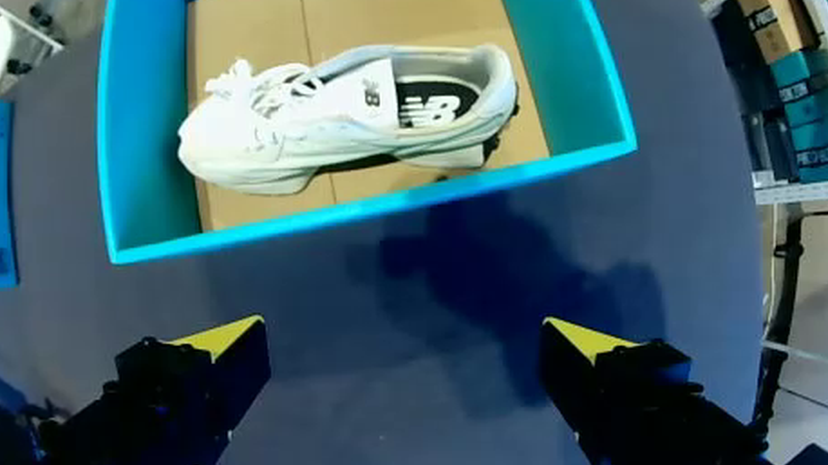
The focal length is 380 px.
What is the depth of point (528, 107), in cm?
35.4
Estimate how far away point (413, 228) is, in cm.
35.0
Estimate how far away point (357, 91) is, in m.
0.254
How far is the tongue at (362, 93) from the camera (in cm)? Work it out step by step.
Actual size ≈ 5.3 cm
Edges: (320, 93), (395, 93)
Apparent size = 395 − 320 = 75 px
Distance = focal length × actual size ÷ apparent size = 380 × 5.3 ÷ 75 = 26.9 cm
